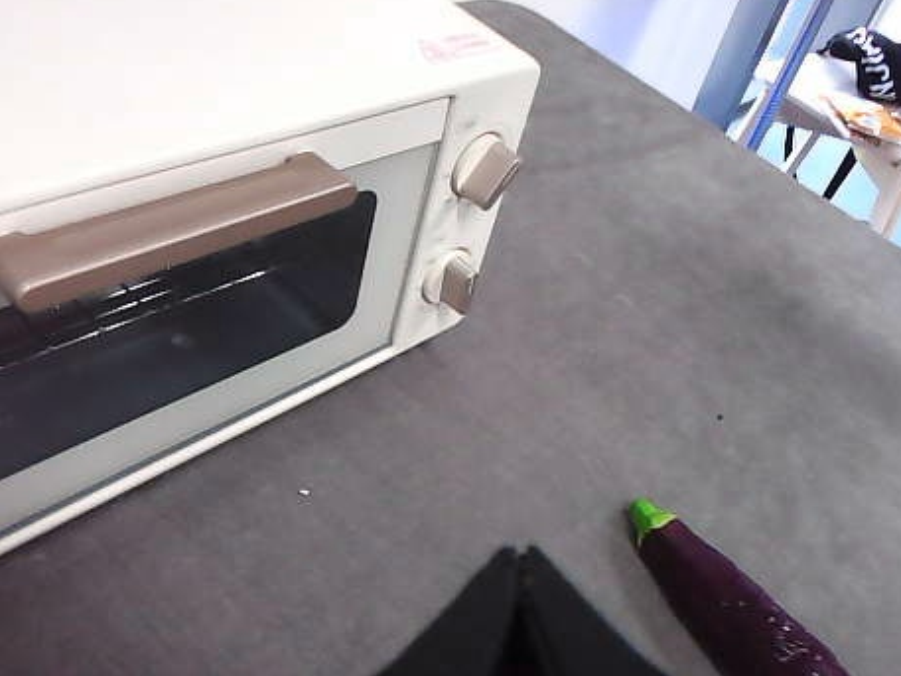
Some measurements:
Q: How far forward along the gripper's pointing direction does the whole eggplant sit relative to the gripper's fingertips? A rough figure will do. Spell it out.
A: Twenty-eight centimetres.
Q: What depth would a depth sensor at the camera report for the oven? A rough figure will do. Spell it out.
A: Thirty-one centimetres.
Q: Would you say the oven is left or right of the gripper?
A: Left.
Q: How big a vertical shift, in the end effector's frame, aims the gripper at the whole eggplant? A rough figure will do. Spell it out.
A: Down: twenty centimetres.
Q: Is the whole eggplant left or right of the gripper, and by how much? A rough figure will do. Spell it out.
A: Right: twelve centimetres.
